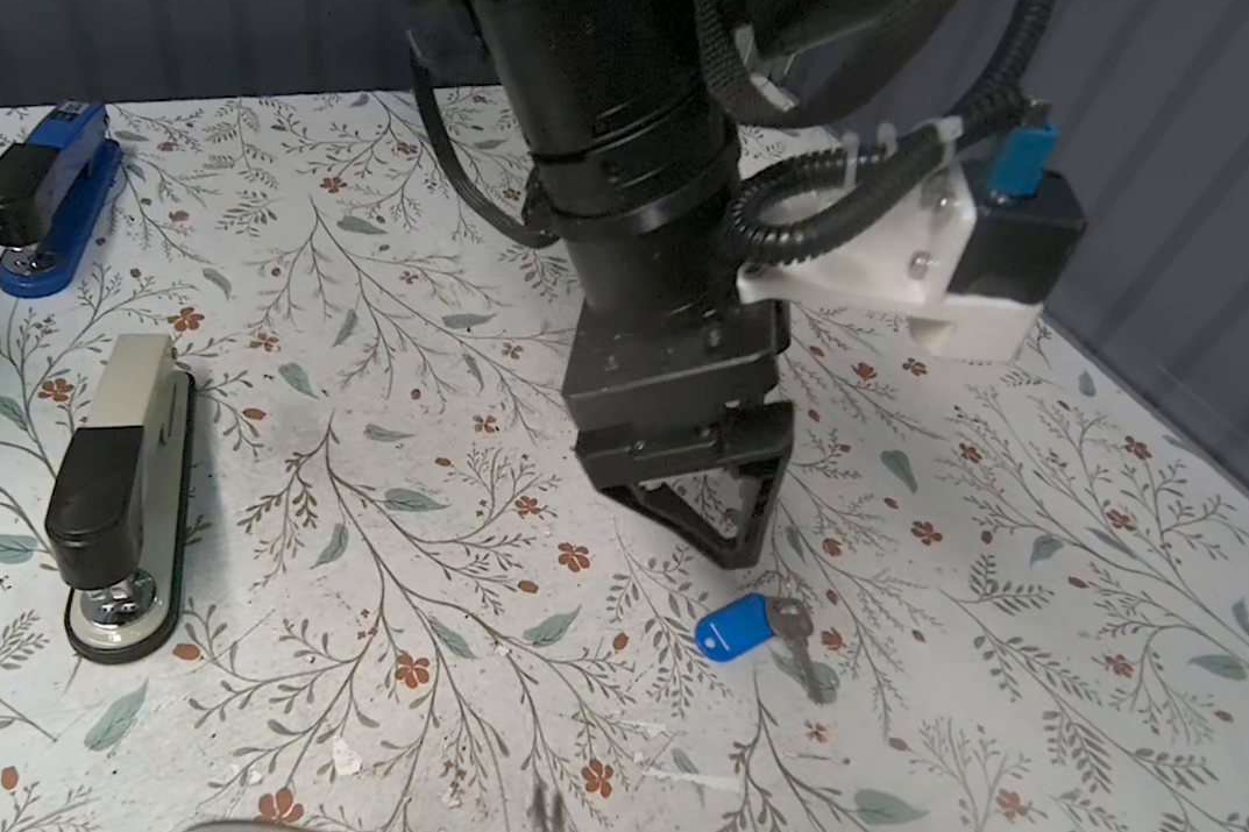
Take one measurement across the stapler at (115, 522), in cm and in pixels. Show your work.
Physical span: about 14.7 cm
Opposite edges: (107, 663), (127, 334)
Apparent span = sqrt((127 - 107)^2 + (663 - 334)^2) = 330 px
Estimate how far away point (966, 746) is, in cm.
35.4
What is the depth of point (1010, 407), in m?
0.513
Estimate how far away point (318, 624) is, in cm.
34.0
